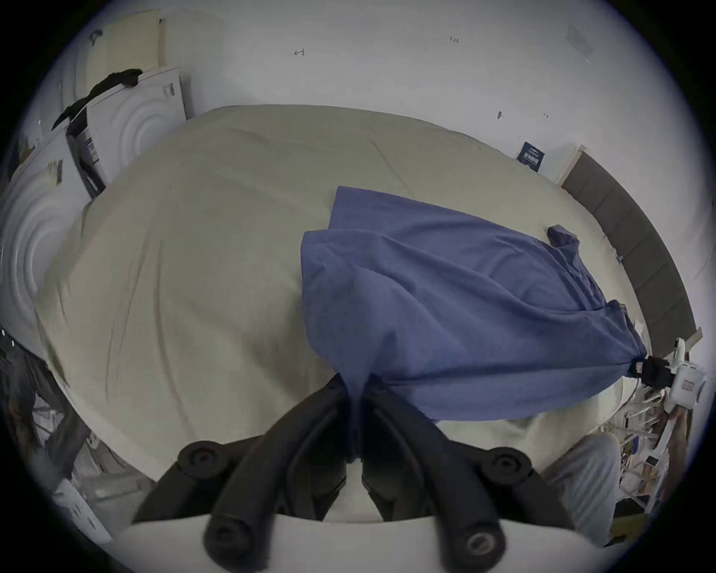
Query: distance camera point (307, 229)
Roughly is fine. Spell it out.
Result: twenty-four centimetres
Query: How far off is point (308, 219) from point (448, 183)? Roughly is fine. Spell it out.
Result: twenty-nine centimetres
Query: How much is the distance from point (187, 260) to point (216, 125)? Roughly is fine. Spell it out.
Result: sixty-five centimetres
